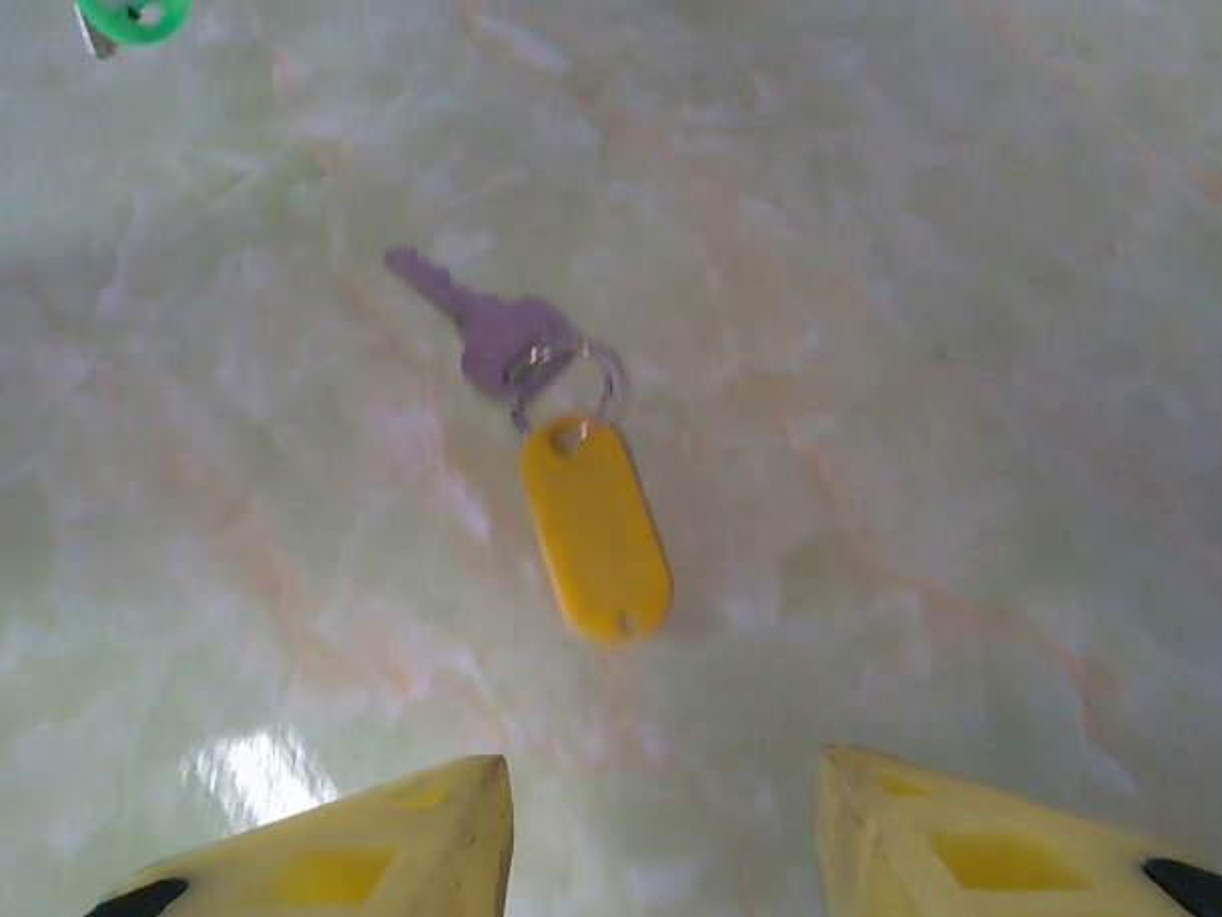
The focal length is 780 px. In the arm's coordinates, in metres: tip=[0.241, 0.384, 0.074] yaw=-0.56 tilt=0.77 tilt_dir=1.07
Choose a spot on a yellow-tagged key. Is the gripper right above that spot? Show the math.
Yellow-tagged key: at (604, 556)
Going straight down, the gripper lands at: (679, 775)
Error right in the image: about -0.014 m
Error up in the image: about 0.042 m
Image right, in the arm's axes = (cos(yaw), sin(yaw)) = (cos(-0.56), sin(-0.56)) = (0.847, -0.531)
Image up, in the arm's axes = (-sin(yaw), cos(yaw)) = (0.531, 0.847)
Move = error right * image right + error up * image up = -0.014 * (0.847, -0.531) + 0.042 * (0.531, 0.847) = (0.010, 0.043) m
New position = tip + move = (0.241, 0.384) + (0.010, 0.043) = (0.251, 0.427) m
Length of the move = sqrt(0.010^2 + 0.043^2) = 0.044 m
Lined up (within 0.02 m)? 0.044 >= 0.02, so no
